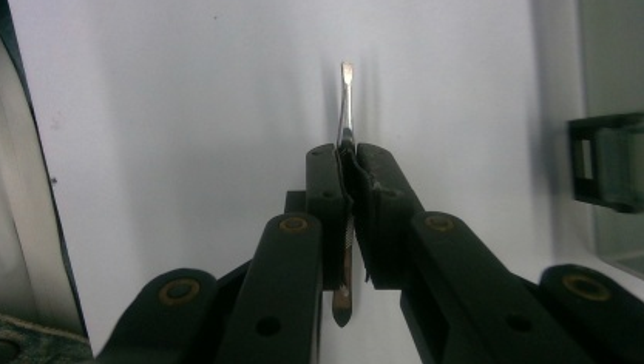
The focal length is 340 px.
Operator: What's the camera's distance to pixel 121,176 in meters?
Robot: 0.118 metres.
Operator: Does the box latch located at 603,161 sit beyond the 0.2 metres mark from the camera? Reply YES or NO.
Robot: NO.
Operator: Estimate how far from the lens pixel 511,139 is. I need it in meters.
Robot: 0.114 metres.
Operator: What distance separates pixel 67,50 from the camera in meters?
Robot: 0.114 metres.
